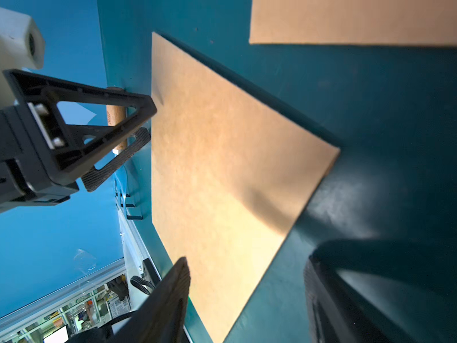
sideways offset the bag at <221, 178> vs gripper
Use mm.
Left: 17mm

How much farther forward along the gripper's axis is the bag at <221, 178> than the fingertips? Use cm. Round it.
Approx. 5cm

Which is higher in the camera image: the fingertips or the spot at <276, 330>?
The fingertips

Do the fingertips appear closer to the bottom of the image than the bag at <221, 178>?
Yes

